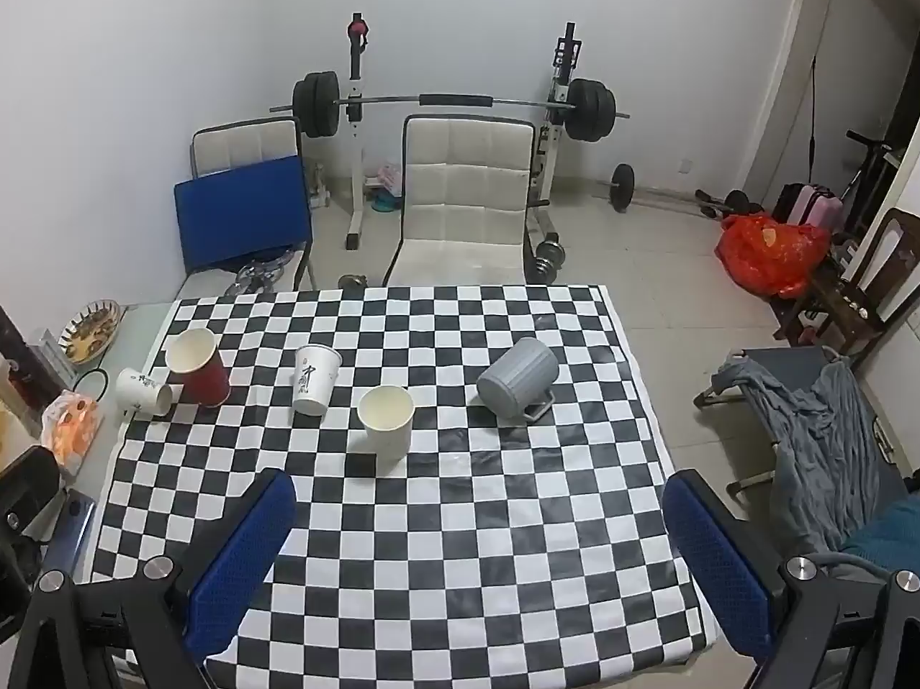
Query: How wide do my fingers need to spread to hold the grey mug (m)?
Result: About 0.120 m, judging by the image.
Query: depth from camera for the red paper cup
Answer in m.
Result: I'd say 0.561 m.
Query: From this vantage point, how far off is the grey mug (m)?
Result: Roughly 0.614 m from the viewpoint.
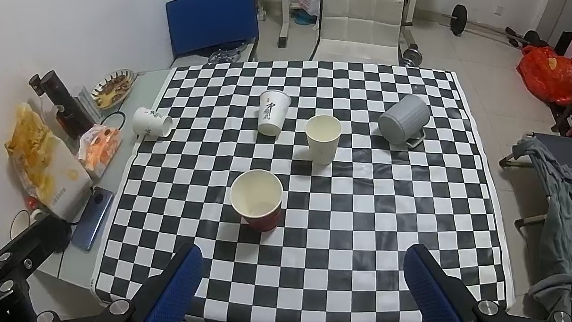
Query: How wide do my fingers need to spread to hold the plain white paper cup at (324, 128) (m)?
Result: About 0.061 m, judging by the image.
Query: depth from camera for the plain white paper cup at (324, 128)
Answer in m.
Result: I'd say 0.568 m.
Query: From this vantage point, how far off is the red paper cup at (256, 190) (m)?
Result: Roughly 0.481 m from the viewpoint.
